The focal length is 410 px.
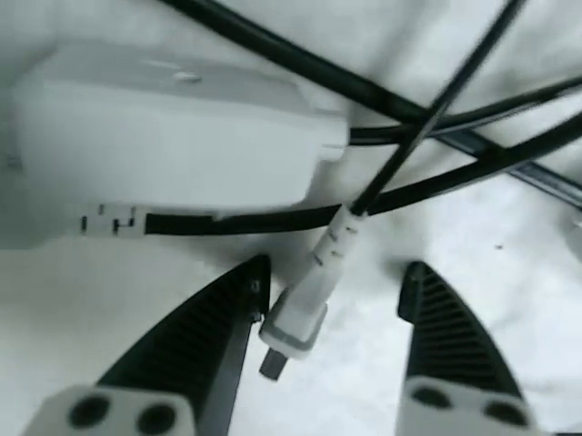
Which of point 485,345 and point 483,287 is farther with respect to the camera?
point 483,287

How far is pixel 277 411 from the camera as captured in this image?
0.160 meters

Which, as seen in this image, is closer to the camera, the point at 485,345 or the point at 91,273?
the point at 485,345

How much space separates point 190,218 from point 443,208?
7.0 centimetres

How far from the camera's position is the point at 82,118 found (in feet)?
0.235

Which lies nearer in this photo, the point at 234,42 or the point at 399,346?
the point at 234,42

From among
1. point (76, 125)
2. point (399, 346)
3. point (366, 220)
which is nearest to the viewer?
point (76, 125)

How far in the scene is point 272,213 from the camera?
114mm

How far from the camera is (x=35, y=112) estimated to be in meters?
0.071

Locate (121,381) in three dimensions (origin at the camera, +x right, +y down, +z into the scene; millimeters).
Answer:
(-32, 33, 82)

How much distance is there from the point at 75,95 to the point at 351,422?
15.0 centimetres

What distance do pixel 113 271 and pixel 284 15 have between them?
0.286 feet

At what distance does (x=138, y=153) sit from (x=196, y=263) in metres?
0.055

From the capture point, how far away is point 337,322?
0.446 ft

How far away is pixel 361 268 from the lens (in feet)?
0.412

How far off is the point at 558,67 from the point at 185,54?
0.085m

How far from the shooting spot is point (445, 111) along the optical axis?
0.095m

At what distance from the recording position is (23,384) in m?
0.153

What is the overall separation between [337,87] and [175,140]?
42mm

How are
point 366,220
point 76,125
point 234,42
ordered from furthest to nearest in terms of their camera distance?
point 366,220
point 234,42
point 76,125

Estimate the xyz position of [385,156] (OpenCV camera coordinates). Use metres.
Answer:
(0.026, -0.015, 0.107)

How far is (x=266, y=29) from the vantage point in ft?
0.300

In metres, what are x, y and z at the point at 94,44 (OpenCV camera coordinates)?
(-0.044, -0.038, 0.095)
